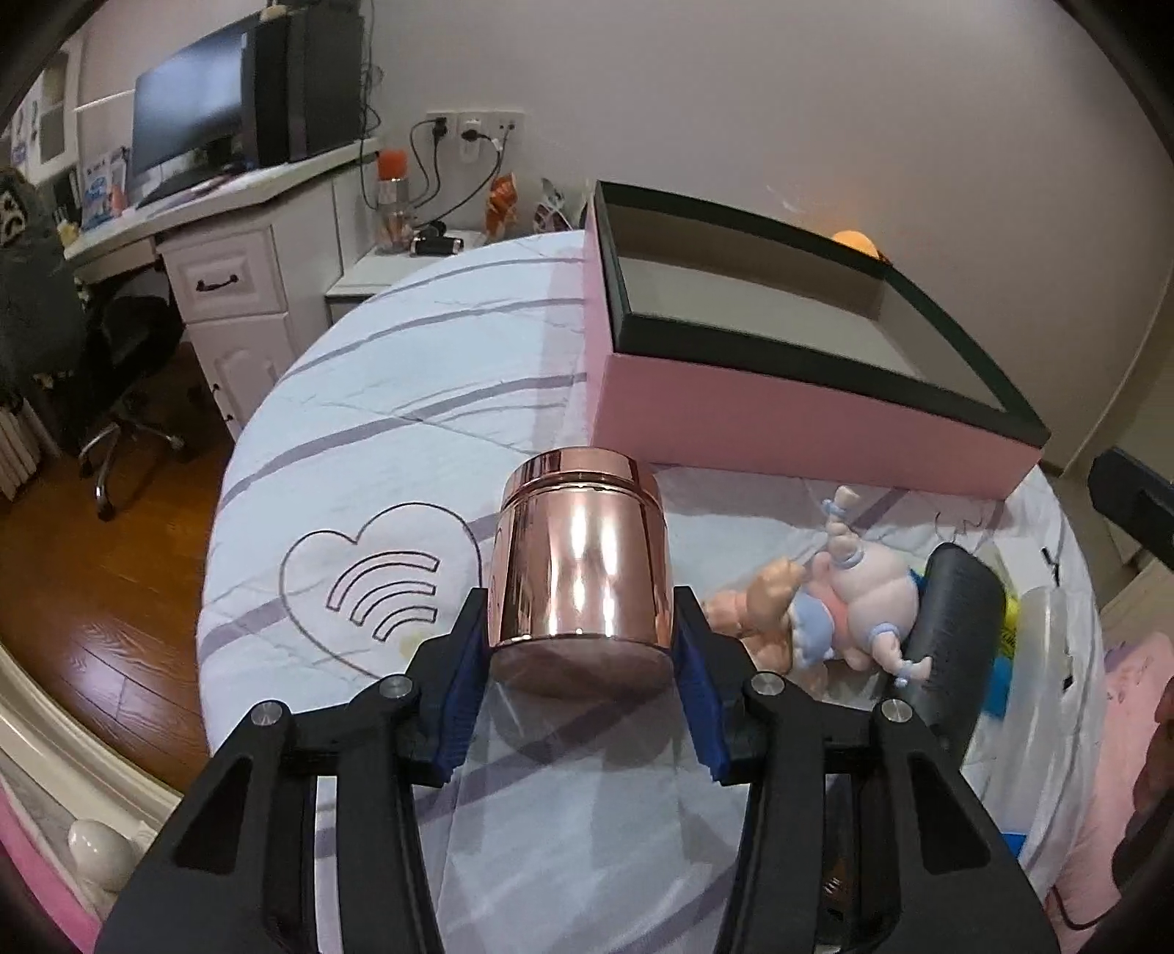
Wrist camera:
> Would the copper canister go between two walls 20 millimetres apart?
No.
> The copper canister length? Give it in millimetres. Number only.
62
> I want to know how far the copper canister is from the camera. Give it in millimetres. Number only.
88
